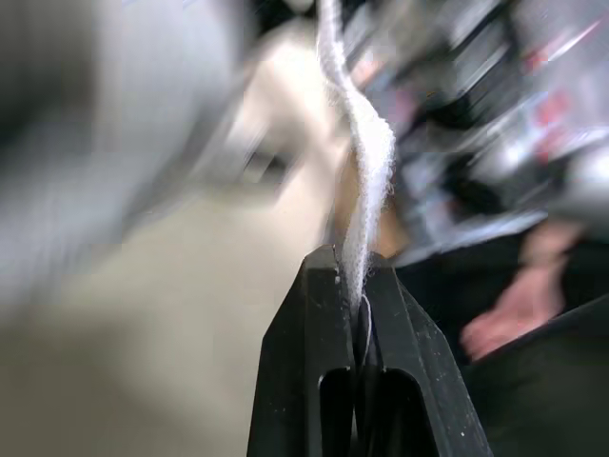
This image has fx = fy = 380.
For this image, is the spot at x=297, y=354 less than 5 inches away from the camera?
yes
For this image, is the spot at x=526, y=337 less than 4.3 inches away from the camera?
no
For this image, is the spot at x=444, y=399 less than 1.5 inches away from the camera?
no
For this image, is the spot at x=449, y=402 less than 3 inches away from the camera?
yes
